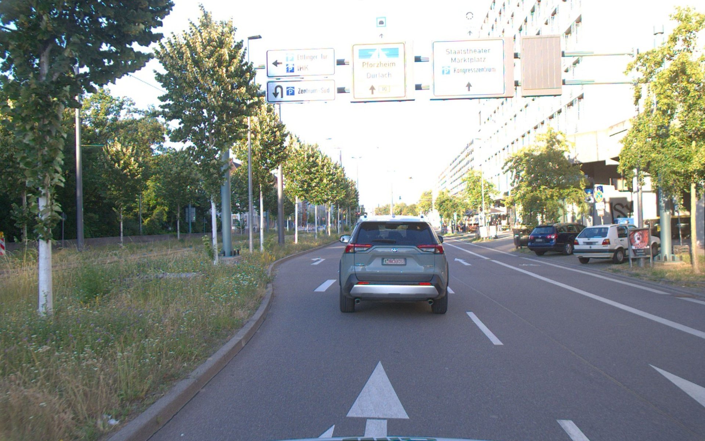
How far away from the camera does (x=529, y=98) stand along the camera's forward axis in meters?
20.0

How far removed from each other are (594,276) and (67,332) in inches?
598

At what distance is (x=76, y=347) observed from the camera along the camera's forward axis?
6.27 meters

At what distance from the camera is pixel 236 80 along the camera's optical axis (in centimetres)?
1724

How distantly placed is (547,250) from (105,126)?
146ft

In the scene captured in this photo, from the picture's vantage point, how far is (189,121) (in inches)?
662

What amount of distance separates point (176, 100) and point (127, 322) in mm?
11161

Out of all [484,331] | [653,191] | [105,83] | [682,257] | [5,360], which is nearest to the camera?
[5,360]

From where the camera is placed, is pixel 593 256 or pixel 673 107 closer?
pixel 673 107

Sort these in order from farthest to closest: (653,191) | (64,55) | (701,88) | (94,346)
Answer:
1. (653,191)
2. (701,88)
3. (64,55)
4. (94,346)

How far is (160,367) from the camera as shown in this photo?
5546 mm

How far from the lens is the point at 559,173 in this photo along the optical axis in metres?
32.0

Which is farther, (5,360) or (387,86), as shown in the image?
(387,86)

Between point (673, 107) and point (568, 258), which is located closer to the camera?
point (673, 107)

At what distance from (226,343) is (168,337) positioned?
91 cm

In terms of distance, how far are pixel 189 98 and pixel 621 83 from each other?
1412cm

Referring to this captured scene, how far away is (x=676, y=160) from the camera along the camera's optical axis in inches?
635

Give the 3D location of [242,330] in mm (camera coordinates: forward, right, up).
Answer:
(8067, -1575, -1471)

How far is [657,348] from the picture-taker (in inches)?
294

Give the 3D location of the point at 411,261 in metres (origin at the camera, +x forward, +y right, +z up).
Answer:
(8.89, 0.80, -0.63)

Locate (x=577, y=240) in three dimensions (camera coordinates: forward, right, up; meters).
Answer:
(22.91, 8.47, -0.88)

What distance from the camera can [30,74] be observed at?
22.5 ft

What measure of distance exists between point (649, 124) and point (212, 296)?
13.8 metres
